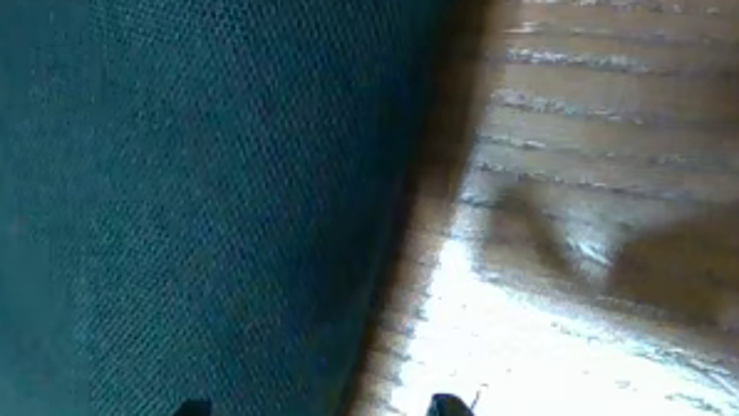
**Question:** Tell me the distance from the viewpoint to the spot at column 579, row 125. Report lengths in millimeters.
**Answer:** 114

**Question:** Checking: how far is the spot at column 48, row 50 from my camera right now (millimeters)?
**Answer:** 133

**Question:** distance from camera to the spot at column 30, row 134 (millimeters)?
**Answer:** 138

